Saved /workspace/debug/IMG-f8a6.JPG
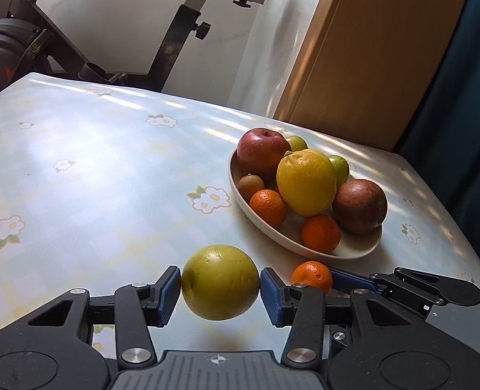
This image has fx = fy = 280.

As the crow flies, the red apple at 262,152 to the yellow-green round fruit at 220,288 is 7.0 inches.
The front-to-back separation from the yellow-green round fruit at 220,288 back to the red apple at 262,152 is 5.9 inches.
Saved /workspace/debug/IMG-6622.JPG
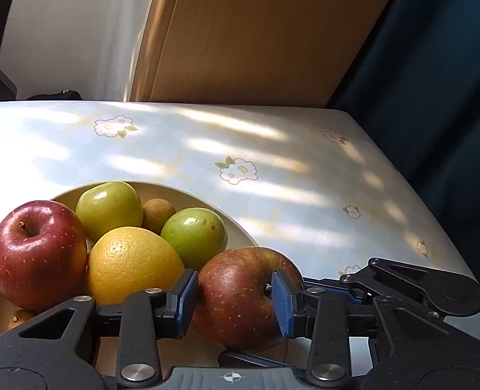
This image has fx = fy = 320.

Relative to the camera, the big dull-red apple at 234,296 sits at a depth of 5.7 inches.
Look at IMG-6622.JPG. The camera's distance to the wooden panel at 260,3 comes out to 13.4 inches.
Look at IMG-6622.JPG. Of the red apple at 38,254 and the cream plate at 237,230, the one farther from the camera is the cream plate.
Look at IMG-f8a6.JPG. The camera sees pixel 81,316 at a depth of 2.8 inches.
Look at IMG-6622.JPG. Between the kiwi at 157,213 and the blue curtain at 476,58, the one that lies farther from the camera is the blue curtain.
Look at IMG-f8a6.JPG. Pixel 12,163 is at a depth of 9.0 inches.
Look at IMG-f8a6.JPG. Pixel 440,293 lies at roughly 6.5 inches from the camera.
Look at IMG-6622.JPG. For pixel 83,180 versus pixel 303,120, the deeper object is pixel 303,120.
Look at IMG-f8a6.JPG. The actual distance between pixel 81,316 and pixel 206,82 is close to 43.7 inches.
